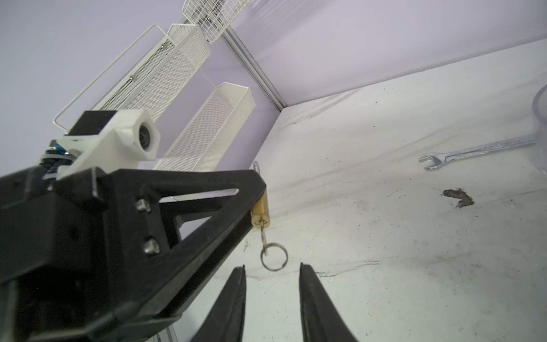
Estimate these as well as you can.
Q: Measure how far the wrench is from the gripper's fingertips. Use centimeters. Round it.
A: 33
